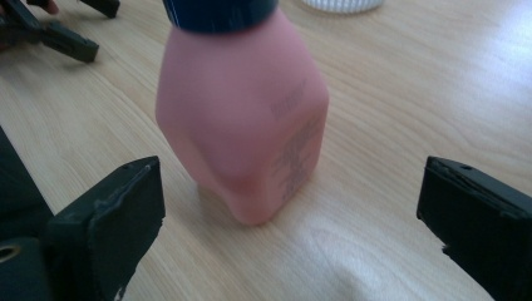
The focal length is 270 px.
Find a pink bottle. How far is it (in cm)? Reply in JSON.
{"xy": [242, 95], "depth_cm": 9.6}
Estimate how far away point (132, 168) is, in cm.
7.8
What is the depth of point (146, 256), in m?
0.156
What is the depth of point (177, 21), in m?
0.090
